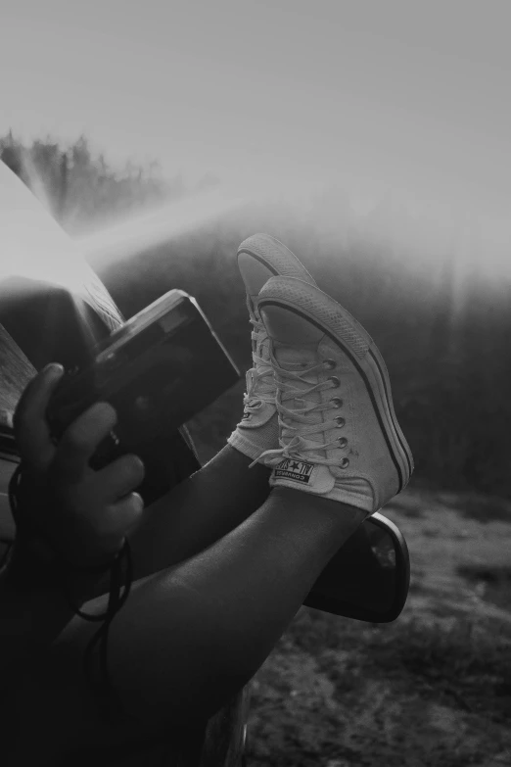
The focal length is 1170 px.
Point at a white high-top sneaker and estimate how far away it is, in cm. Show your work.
Position in the image: (330, 402)
Edges: (289, 278), (369, 513)
Span in the image = sqrt((369 - 289)**2 + (513 - 278)**2) = 248 px
Actual span ~ 21.4 cm
Distance from the camera = focal length * actual span / span in the image = 1170 * 21.4 / 248 = 101.0 cm
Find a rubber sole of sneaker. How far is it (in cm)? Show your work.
Position in the image: (353, 350)
Edges: (293, 279), (412, 471)
Span in the image = sqrt((412 - 293)**2 + (471 - 279)**2) = 226 px
Actual span ~ 19.4 cm
Distance from the camera = focal length * actual span / span in the image = 1170 * 19.4 / 226 = 100.4 cm
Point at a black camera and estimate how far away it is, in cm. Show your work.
Position in the image: (147, 378)
Edges: (57, 439), (209, 327)
Span in the image = sqrt((209 - 57)**2 + (439 - 327)**2) = 189 px
Actual span ~ 12.7 cm
Distance from the camera = focal length * actual span / span in the image = 1170 * 12.7 / 189 = 78.6 cm
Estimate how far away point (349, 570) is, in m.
0.998
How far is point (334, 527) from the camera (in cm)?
93.2
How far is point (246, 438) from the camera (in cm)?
106.5
